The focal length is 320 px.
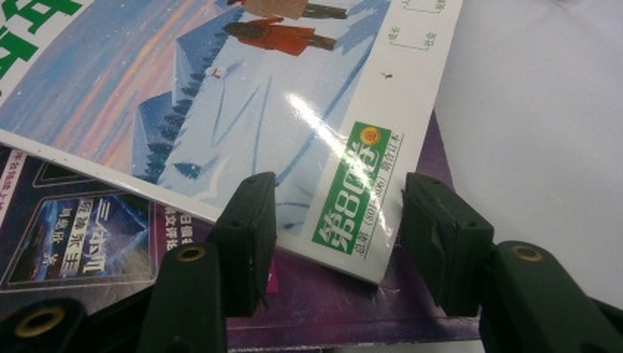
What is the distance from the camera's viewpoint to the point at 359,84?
117 millimetres

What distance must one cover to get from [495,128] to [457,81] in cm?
3.2

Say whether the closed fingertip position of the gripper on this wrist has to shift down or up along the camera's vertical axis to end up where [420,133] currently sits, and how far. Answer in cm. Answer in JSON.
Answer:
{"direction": "up", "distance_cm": 2.1}

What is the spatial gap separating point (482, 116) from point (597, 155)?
50 millimetres

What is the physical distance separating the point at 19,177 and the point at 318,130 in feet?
0.50

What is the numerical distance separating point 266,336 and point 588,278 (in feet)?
0.41

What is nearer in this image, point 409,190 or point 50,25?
point 409,190

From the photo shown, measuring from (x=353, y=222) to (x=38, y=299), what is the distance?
13.4 centimetres

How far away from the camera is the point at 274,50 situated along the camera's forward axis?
0.443 feet

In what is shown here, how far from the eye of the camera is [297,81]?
0.12 m

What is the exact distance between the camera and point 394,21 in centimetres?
13.1

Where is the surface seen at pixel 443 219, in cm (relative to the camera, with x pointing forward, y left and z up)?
(7.4, -3.0, -1.0)

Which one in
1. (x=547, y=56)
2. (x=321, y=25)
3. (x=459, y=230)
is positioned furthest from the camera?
(x=547, y=56)

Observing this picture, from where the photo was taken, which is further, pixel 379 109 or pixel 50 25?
pixel 50 25

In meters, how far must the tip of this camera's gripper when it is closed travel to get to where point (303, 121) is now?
0.03

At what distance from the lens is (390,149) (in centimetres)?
10.2

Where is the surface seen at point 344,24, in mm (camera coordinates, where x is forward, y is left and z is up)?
(136, -14, 65)

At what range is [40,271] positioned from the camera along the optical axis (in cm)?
13.3

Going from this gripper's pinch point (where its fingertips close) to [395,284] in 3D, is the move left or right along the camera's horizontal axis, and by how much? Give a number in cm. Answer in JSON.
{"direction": "right", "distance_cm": 2.1}

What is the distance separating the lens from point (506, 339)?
0.06m

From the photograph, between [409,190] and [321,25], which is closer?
[409,190]

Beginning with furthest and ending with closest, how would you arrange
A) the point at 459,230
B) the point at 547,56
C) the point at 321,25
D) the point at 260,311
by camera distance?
the point at 547,56, the point at 321,25, the point at 260,311, the point at 459,230

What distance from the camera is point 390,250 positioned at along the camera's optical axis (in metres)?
0.09

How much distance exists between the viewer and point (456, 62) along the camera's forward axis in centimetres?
17.1

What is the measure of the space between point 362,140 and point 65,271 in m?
0.13

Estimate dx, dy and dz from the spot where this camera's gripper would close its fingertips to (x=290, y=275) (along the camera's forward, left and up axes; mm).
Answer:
(6, 16, -30)

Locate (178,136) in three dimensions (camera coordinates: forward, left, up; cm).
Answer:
(12.2, 5.1, 1.6)
